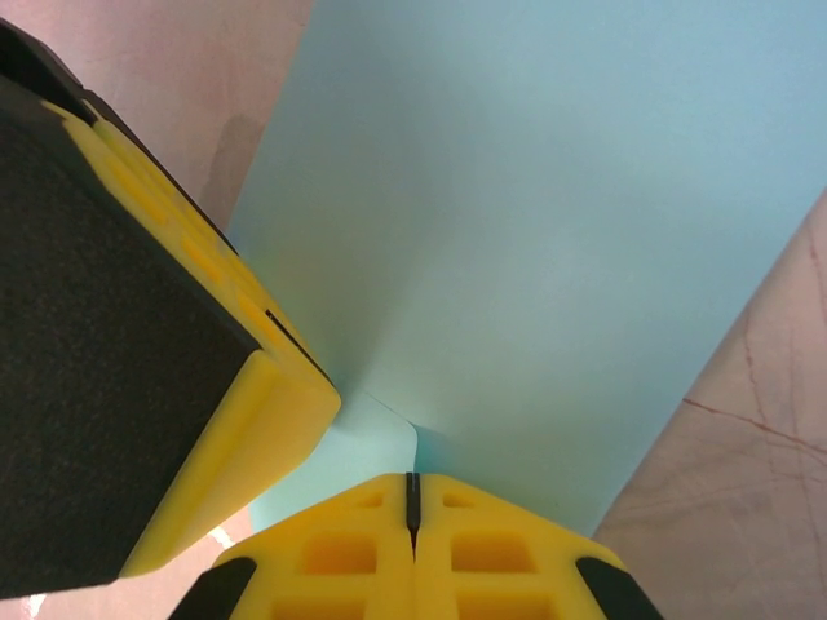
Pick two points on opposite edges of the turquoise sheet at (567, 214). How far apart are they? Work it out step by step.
Actual size ≈ 9.4 cm
Opposite edges: (278, 102), (755, 287)
Apparent size = √((755 − 278)² + (287 − 102)²) = 512 px
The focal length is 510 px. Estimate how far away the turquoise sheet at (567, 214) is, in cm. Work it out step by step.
Depth = focal length × actual size / apparent size = 510 × 9.4 / 512 = 9.4 cm
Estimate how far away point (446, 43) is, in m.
0.09
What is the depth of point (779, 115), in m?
0.07
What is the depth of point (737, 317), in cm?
7.3
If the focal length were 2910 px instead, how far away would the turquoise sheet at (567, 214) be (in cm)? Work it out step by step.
Depth = focal length × actual size / apparent size = 2910 × 9.4 / 512 = 53.4 cm
